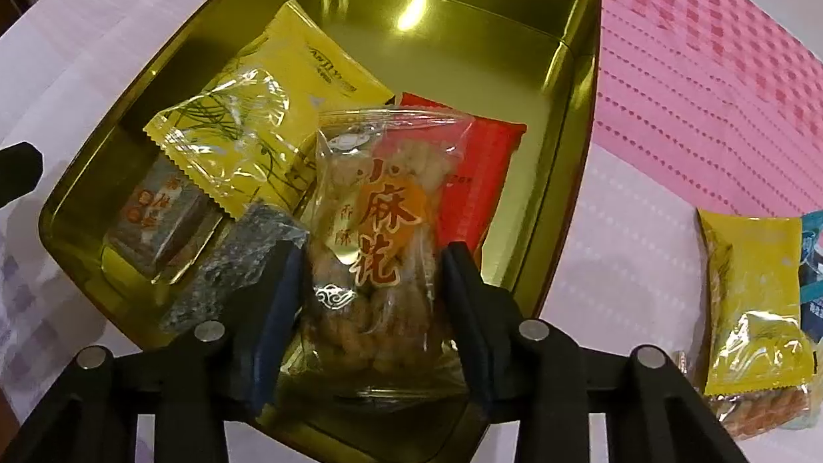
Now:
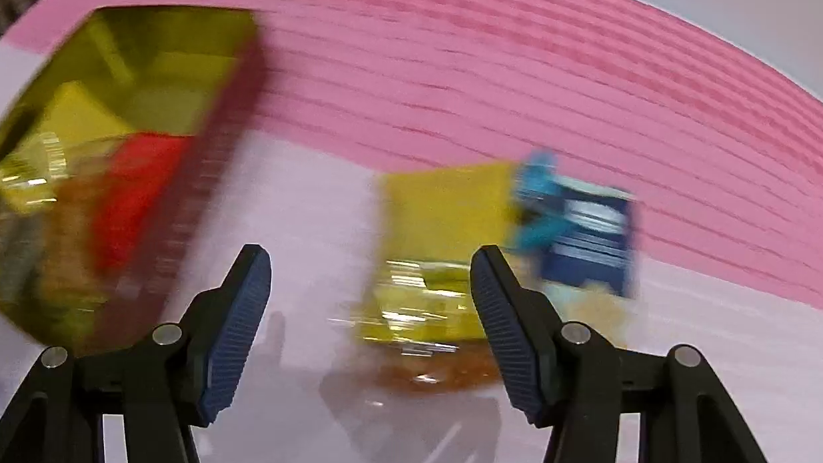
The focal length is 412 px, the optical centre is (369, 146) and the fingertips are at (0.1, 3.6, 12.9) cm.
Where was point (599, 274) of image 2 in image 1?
out of view
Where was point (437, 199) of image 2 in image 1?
[759, 252]
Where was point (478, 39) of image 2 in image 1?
[736, 75]
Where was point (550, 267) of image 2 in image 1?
[808, 324]
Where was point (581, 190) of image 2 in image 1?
[821, 254]
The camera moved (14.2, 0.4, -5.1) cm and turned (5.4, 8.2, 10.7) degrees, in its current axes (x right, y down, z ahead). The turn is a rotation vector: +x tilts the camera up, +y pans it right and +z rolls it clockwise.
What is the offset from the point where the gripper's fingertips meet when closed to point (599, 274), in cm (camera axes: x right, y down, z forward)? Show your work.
In image 1: out of view, so can't triangulate
Estimated depth ≈ 17.8 cm
Right of the camera ≈ 11.7 cm
Down from the camera ≈ 6.5 cm
From the fingertips = (right, down, depth) − fingertips = (11.7, 6.5, 17.8) − (0.1, 3.6, 12.9) = (11.6, 2.9, 4.9) cm
If I closed now, would that point be between the fingertips? no
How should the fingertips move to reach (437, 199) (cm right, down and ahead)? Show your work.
In image 1: (759, 252)
Lens distortion: too large to triangulate
Estimated depth ≈ 19.6 cm
Right of the camera = (x − centre x) × depth / focal length = (437 − 369) × 19.6 / 412 = 3.2 cm
Down from the camera = (y − centre y) × depth / focal length = (199 − 146) × 19.6 / 412 = 2.5 cm
From the fingertips = (right, down, depth) − fingertips = (3.2, 2.5, 19.6) − (0.1, 3.6, 12.9) = (3.1, -1.1, 6.7) cm
If I closed now, would that point be between the fingertips? no
